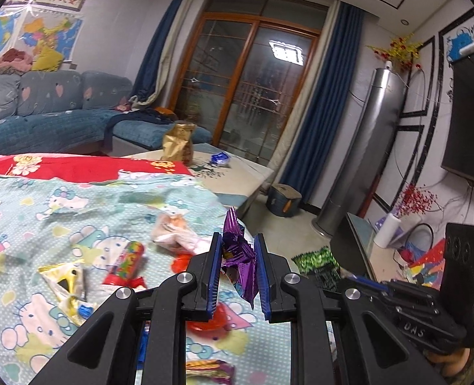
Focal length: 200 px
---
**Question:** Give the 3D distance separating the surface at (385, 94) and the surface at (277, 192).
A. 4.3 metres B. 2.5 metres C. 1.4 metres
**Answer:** C. 1.4 metres

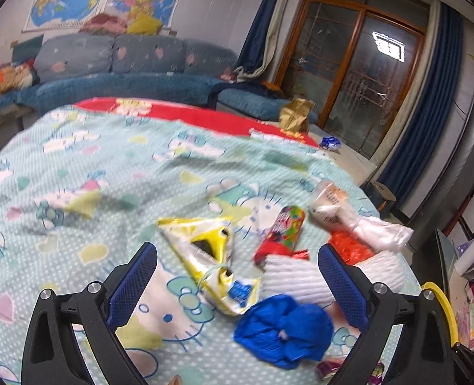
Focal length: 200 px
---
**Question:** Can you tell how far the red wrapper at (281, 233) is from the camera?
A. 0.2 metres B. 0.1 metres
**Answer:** A. 0.2 metres

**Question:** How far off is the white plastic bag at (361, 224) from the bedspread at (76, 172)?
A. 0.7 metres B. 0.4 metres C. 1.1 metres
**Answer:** B. 0.4 metres

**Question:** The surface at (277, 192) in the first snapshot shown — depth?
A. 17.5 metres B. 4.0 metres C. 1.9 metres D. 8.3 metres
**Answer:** C. 1.9 metres

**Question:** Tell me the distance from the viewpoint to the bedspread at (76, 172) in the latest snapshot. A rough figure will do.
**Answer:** 0.2 metres

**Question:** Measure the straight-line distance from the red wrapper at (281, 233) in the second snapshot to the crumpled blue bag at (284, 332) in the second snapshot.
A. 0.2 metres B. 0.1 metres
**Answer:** B. 0.1 metres

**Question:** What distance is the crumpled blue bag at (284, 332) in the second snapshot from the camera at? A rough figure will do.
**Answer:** 0.1 metres

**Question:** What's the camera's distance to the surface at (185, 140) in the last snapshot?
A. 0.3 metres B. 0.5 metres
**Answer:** A. 0.3 metres

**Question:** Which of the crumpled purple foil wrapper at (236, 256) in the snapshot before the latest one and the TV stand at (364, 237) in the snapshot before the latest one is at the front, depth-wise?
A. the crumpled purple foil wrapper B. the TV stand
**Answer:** A. the crumpled purple foil wrapper

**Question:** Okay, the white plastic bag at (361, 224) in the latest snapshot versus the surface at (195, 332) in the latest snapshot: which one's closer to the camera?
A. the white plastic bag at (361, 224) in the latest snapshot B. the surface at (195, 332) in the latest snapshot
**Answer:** B. the surface at (195, 332) in the latest snapshot

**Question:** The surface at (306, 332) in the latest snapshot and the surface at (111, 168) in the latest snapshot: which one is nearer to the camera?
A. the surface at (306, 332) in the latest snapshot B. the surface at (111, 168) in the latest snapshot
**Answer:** A. the surface at (306, 332) in the latest snapshot

